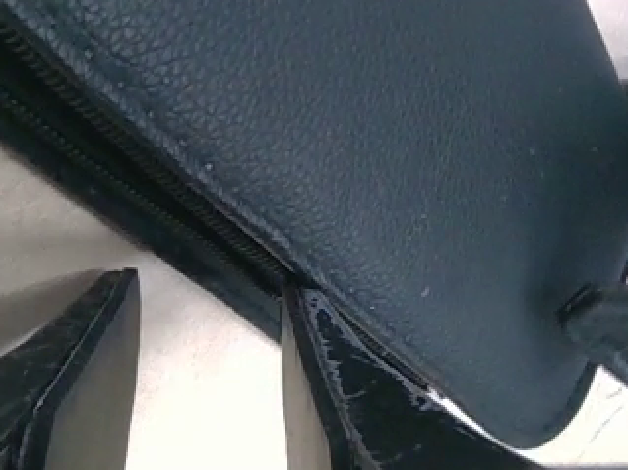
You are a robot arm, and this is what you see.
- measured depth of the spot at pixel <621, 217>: 22.3 cm
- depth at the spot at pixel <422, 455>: 7.7 cm
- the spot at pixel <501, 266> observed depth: 18.2 cm
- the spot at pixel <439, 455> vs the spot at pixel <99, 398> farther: The spot at pixel <99, 398>
